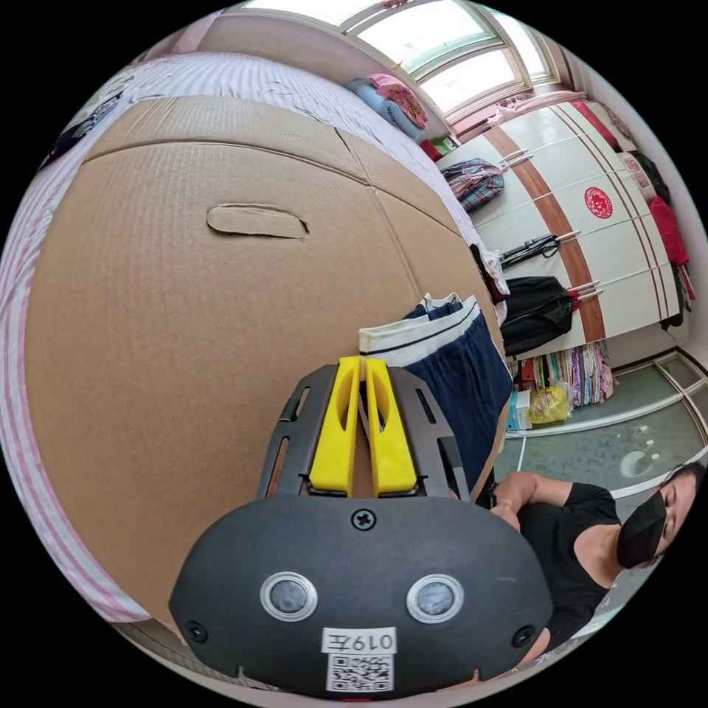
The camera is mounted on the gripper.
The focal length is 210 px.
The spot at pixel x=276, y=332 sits 0.181 m from the camera.
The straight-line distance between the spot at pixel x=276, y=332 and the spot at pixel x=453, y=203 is 1.657 m.
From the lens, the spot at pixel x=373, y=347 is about 0.241 m away.
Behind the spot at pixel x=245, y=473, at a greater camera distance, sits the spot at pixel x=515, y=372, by 2.104 m.
